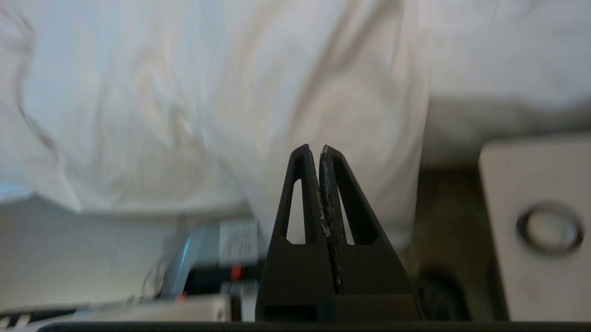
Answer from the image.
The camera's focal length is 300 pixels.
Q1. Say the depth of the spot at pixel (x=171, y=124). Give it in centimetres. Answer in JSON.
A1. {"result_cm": 46.8}

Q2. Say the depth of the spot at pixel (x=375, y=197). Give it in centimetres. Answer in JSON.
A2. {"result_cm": 42.1}

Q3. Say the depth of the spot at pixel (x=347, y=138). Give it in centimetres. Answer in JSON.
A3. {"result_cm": 37.2}

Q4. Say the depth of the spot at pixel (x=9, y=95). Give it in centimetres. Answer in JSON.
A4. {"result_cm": 51.2}

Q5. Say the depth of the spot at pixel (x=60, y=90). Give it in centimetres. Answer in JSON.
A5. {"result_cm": 48.5}

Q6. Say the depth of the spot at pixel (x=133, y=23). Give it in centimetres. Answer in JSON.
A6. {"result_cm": 46.7}

